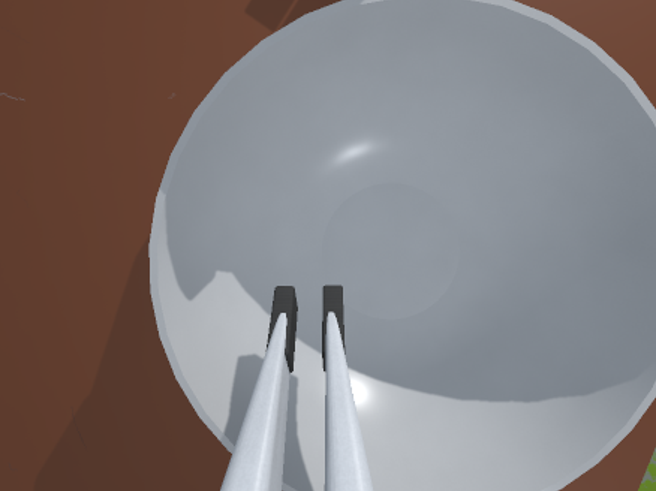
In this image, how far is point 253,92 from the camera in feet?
0.41

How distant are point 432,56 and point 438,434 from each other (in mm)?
170

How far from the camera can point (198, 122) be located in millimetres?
115

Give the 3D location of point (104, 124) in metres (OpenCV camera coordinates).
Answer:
(-0.129, -0.070, 0.191)

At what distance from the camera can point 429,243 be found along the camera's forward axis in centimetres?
18.4

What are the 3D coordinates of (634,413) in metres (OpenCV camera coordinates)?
(0.111, 0.061, 0.116)

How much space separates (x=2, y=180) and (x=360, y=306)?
22.3cm

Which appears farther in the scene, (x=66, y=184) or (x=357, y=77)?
(x=66, y=184)

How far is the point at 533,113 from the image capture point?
0.14 m

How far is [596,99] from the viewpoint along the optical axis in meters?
0.12

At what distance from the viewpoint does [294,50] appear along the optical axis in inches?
4.67

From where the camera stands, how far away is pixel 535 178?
154 millimetres

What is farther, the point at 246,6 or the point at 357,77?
the point at 246,6

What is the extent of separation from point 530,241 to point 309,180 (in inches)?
4.69

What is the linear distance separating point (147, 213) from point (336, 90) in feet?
0.43

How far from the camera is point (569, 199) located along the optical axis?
0.480ft
